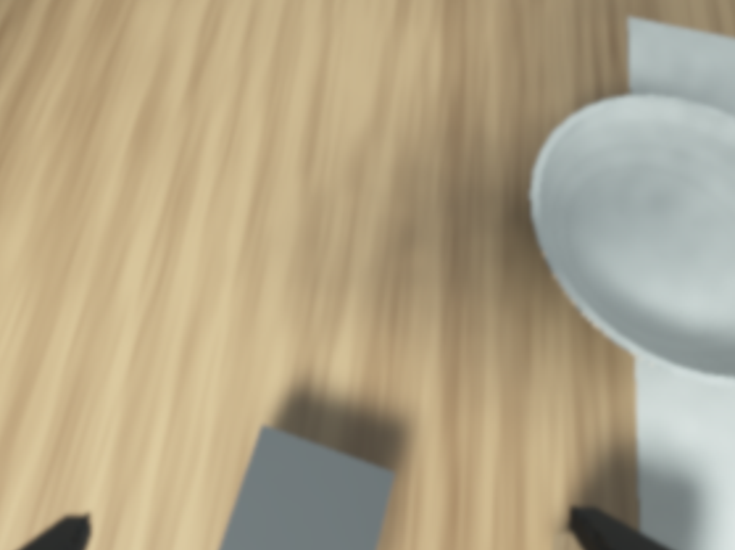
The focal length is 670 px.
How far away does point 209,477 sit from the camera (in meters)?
0.226

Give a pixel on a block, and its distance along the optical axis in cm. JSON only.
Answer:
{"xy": [296, 530], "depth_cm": 20.4}

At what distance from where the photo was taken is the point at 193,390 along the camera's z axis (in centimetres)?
23.6

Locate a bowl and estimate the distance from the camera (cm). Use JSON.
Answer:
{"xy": [694, 240], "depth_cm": 29.1}

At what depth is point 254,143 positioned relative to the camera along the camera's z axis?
278 mm

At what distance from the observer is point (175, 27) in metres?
0.294
